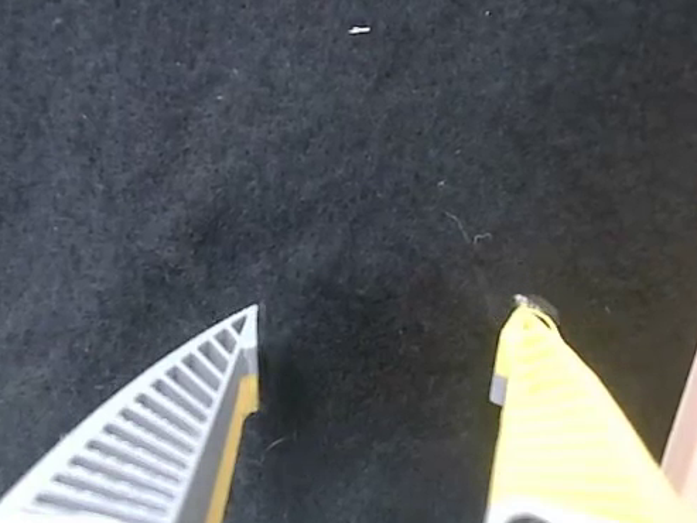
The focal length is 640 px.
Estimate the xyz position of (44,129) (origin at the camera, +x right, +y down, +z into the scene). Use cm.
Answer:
(-6.3, -2.7, 12.8)

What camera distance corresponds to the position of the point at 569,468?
85 millimetres

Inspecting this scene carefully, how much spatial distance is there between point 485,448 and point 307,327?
0.044m

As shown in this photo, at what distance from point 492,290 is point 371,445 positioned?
41mm

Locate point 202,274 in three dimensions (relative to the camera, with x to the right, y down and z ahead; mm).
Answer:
(-30, 3, 132)

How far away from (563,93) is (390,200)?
0.041m

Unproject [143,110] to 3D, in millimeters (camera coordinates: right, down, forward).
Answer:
(-42, -31, 130)

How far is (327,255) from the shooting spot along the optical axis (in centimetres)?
13.4

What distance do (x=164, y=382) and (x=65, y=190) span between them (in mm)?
53

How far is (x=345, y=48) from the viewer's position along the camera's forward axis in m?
0.132

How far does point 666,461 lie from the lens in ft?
0.456

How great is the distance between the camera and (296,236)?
133 millimetres

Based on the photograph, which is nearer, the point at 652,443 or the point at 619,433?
the point at 619,433

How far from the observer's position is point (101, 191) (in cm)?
13.0

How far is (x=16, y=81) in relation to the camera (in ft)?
0.418

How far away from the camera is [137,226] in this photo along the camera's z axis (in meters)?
0.131

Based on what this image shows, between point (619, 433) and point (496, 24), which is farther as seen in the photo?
point (496, 24)

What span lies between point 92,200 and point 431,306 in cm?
7.4

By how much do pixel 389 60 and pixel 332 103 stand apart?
0.58 inches

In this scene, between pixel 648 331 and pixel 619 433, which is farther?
pixel 648 331

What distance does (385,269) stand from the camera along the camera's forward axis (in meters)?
0.134
